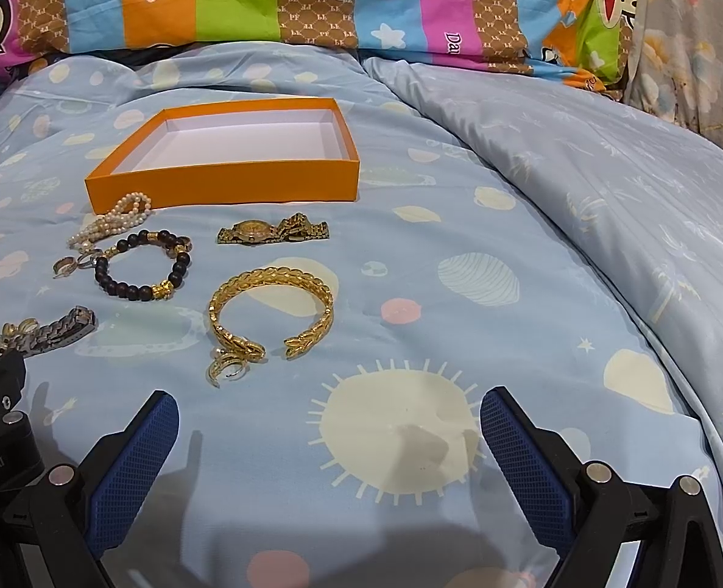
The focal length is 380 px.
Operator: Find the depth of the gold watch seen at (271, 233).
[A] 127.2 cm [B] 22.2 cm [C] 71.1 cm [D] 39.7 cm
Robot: [B]
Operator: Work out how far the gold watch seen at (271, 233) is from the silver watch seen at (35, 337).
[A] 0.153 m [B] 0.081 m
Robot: [A]
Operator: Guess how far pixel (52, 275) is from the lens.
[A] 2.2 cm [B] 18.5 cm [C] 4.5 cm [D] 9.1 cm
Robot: [B]
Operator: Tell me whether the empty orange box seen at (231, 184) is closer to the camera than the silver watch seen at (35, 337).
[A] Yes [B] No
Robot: [B]
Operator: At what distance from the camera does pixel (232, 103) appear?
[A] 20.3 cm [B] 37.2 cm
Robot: [B]
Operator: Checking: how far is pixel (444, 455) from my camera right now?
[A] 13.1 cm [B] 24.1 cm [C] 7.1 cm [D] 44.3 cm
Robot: [A]
